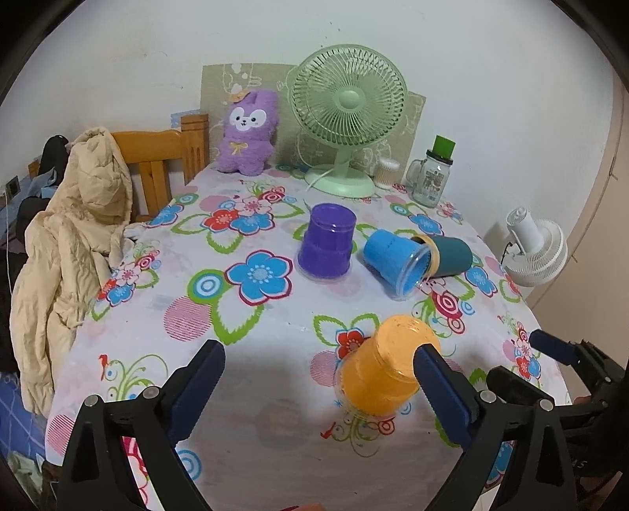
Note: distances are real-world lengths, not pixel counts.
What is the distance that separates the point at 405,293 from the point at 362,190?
0.31 meters

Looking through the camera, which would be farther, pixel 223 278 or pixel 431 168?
pixel 431 168

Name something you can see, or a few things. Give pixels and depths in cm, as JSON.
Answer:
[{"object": "desk", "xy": [236, 346], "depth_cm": 22.1}]

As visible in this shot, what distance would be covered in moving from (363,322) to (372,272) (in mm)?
90

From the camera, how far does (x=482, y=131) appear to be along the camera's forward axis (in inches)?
20.47

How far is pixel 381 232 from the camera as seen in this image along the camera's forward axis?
312mm

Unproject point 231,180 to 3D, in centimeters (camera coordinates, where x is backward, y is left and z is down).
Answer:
(-49.8, 19.6, -21.4)

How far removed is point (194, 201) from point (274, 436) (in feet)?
1.38

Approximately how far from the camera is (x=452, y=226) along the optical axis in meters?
0.51

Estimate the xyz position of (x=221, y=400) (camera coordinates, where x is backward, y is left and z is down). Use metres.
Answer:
(-0.178, 0.084, 0.109)

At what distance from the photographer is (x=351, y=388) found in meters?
0.18

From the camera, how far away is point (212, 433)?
154mm

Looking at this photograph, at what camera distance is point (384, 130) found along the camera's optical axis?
0.40m

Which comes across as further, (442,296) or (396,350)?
(442,296)

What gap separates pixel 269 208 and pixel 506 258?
2.617 ft

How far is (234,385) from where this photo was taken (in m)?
0.19

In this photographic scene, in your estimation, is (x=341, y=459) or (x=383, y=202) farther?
(x=383, y=202)

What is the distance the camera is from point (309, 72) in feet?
1.04
